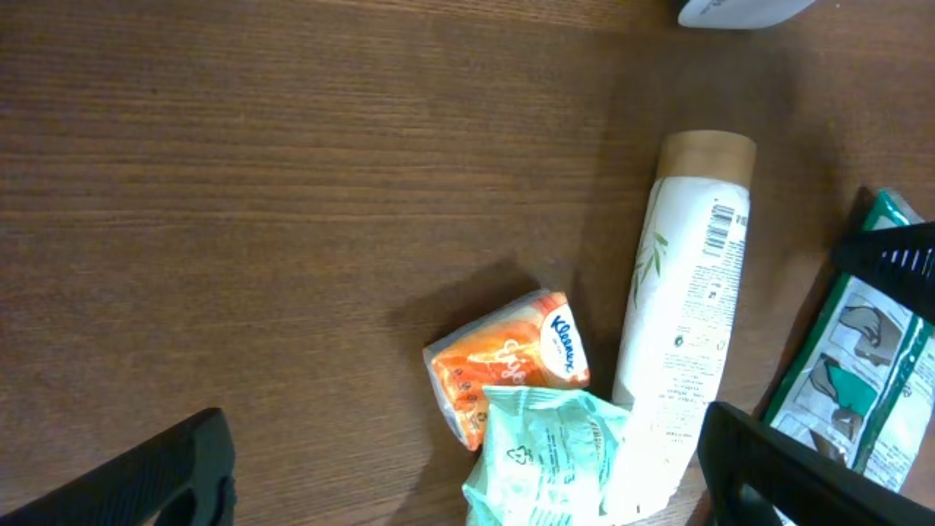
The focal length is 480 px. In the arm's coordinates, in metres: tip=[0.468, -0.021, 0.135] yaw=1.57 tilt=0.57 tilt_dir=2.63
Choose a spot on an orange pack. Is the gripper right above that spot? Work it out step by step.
Orange pack: pixel (517, 348)
Spot straight below the gripper: (378, 341)
Gap right in the picture ≈ 0.062 m
Gap up in the picture ≈ -0.002 m
Picture right, in the arm's axes = (cos(yaw), sin(yaw)) = (cos(1.57), sin(1.57)) = (0.001, 1.000)
Picture up, in the arm's axes = (-sin(yaw), cos(yaw)) = (-1.000, 0.001)
Move = gap right * picture right + gap up * picture up = 0.062 * (0.001, 1.000) + (-0.002) * (-1.000, 0.001) = (0.002, 0.062) m
Target = tip + move = (0.468, -0.021) + (0.002, 0.062) = (0.470, 0.041) m
Length of the move = sqrt(0.002^2 + 0.062^2) = 0.062 m
Lined up (within 0.02 m)? 0.062 >= 0.02, so no
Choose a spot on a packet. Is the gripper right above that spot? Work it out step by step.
Packet: pixel (541, 475)
Spot straight below the gripper: (378, 341)
Gap right in the picture ≈ 0.068 m
Gap up in the picture ≈ -0.057 m
Picture right, in the arm's axes = (cos(yaw), sin(yaw)) = (cos(1.57), sin(1.57)) = (0.001, 1.000)
Picture up, in the arm's axes = (-sin(yaw), cos(yaw)) = (-1.000, 0.001)
Move = gap right * picture right + gap up * picture up = 0.068 * (0.001, 1.000) + (-0.057) * (-1.000, 0.001) = (0.057, 0.068) m
Target = tip + move = (0.468, -0.021) + (0.057, 0.068) = (0.525, 0.047) m
Length of the move = sqrt(0.057^2 + 0.068^2) = 0.089 m
Lined up (within 0.02 m)? 0.089 >= 0.02, so no
